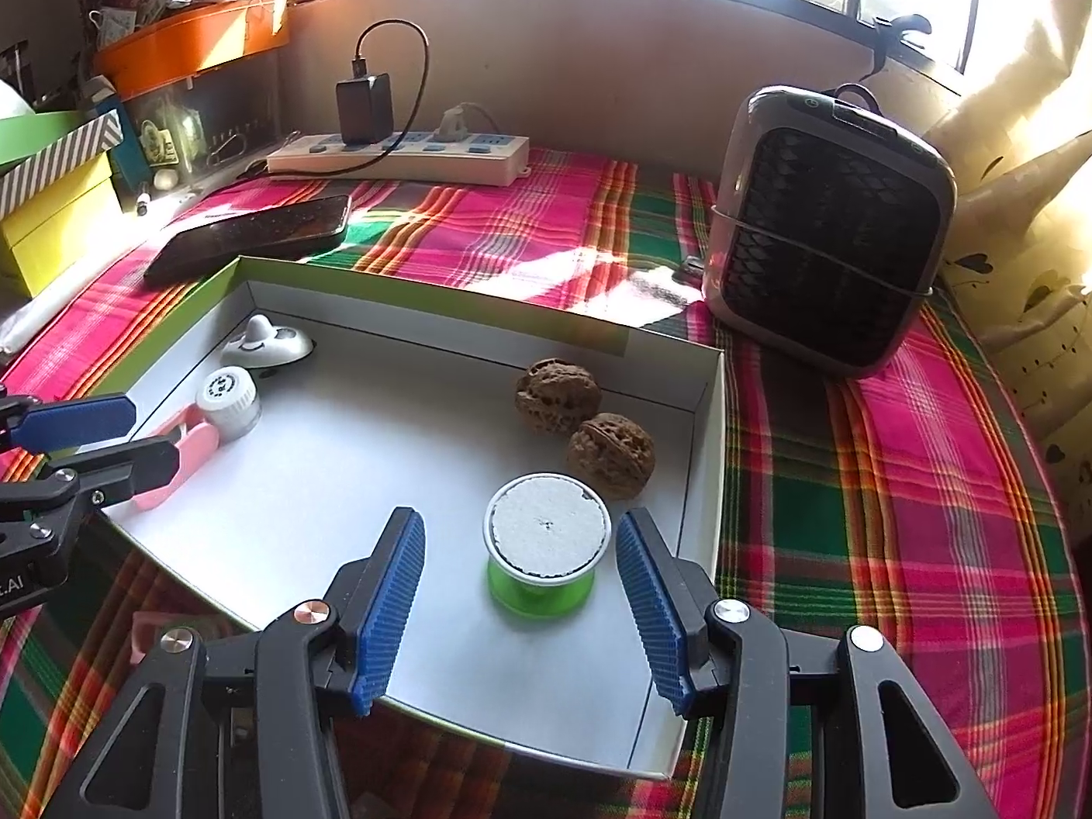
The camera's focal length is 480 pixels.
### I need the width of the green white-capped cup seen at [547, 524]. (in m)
0.031 meters

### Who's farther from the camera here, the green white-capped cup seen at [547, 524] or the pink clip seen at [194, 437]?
the pink clip

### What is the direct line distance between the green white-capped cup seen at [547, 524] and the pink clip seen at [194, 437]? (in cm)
14.0 centimeters

